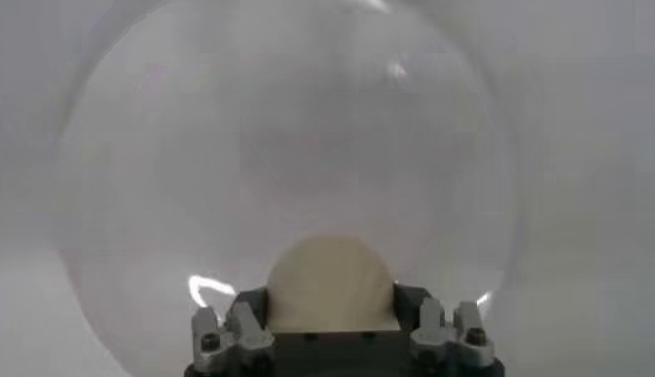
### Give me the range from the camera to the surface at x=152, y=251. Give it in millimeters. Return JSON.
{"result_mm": 286}

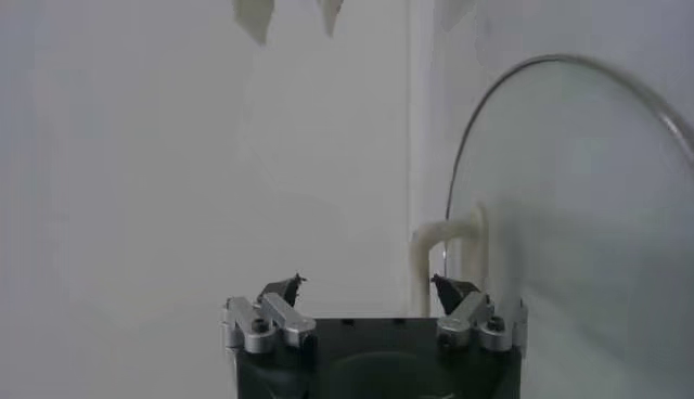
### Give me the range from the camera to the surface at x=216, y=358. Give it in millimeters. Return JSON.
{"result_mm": 568}

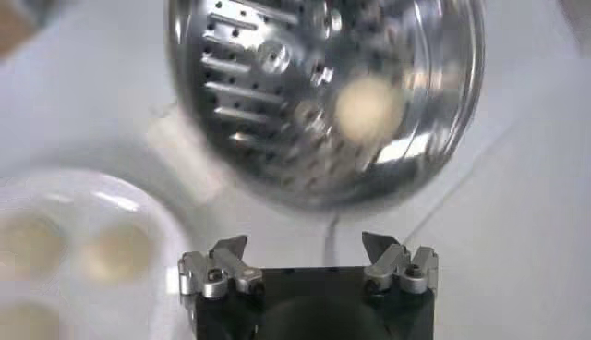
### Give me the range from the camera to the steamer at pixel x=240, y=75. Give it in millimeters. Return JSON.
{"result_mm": 310}

